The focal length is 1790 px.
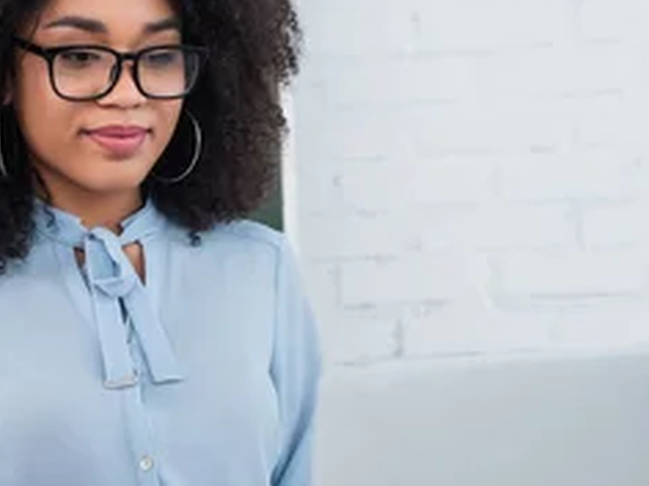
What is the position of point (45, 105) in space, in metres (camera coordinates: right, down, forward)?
(-0.27, -0.13, 1.70)

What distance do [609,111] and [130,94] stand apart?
1253 mm

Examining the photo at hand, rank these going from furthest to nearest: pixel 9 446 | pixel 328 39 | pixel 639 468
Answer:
pixel 328 39
pixel 9 446
pixel 639 468

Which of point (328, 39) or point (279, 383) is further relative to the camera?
point (328, 39)

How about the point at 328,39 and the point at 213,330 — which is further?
the point at 328,39

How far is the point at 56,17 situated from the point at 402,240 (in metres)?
1.14

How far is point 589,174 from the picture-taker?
2775 mm

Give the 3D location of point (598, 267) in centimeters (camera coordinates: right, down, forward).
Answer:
(42, 4, 278)

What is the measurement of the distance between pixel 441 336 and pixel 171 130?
110 centimetres

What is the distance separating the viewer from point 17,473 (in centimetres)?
166

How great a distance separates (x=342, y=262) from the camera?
2786 mm

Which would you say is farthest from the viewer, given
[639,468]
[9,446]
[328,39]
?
[328,39]

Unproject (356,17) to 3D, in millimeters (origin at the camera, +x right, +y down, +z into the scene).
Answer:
(49, -350, 2766)

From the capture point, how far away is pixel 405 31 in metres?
2.77

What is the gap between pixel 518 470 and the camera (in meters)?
0.92

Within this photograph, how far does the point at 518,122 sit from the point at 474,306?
0.97ft

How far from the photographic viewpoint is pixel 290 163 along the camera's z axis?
2.68 meters

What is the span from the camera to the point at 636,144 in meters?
2.77

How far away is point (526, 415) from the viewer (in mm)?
920

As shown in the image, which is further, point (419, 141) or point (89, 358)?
point (419, 141)

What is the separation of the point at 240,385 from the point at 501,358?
2.81 feet

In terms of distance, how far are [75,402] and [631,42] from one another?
1.39m

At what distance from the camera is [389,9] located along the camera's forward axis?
2.77 m
